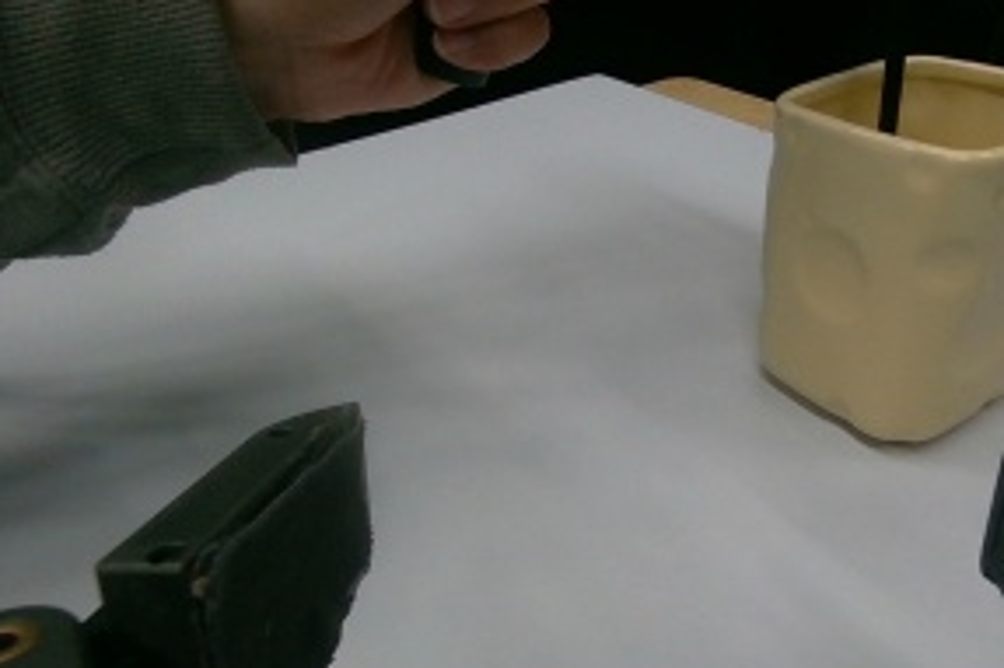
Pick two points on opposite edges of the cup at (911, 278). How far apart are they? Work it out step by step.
True size ≈ 13.7 cm
Edge pixels: (879, 439), (955, 62)
Apparent size = √((955 - 879)² + (439 - 62)²) = 385 px
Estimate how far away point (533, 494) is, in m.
0.269
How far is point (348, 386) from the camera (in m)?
0.328
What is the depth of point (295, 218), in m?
0.469
